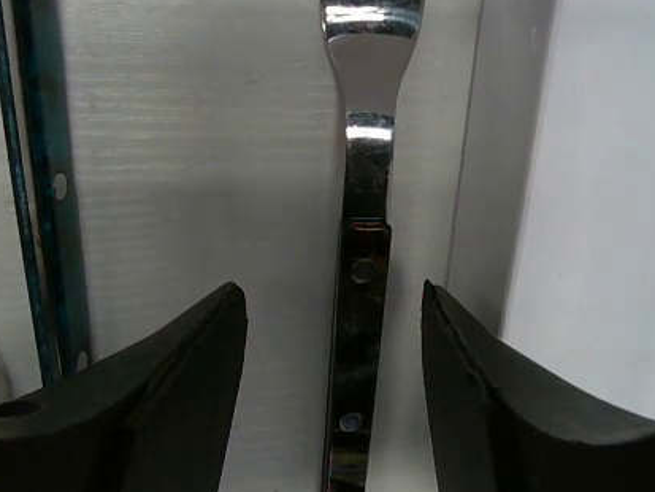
camera-to-surface at <614, 3> distance: 14.4 cm
camera-to-surface at <230, 383> distance: 13.3 cm
camera-to-surface at <56, 76> distance: 13.3 cm
camera-to-surface at <433, 375> distance: 12.3 cm
camera-to-surface at <647, 178> distance: 16.3 cm
camera-to-surface at <573, 284> distance: 17.2 cm
